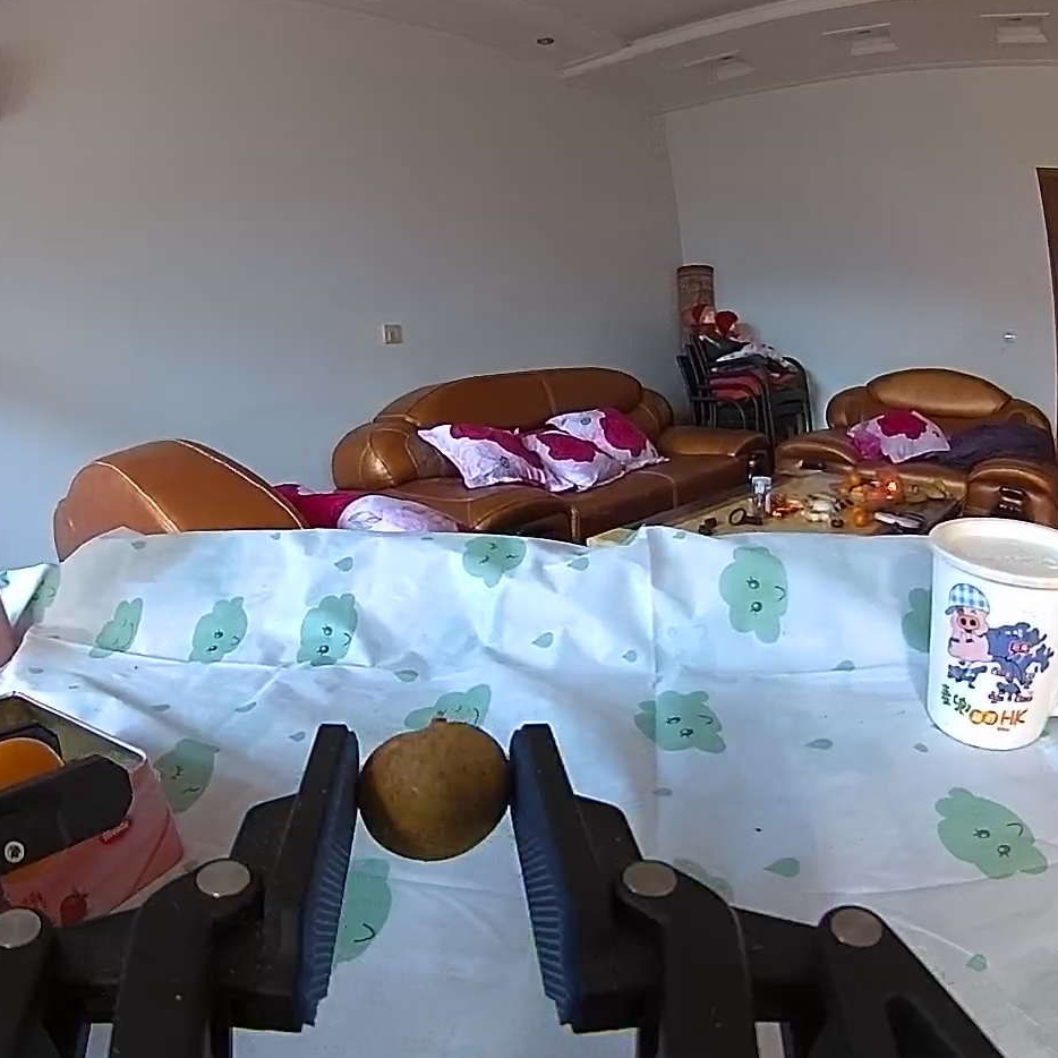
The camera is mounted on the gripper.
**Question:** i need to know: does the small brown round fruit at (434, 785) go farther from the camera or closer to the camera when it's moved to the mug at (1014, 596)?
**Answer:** farther

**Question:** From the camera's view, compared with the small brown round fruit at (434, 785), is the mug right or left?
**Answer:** right

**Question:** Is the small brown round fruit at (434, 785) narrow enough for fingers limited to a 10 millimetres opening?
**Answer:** no

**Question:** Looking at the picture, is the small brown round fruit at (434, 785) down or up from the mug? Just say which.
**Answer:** down

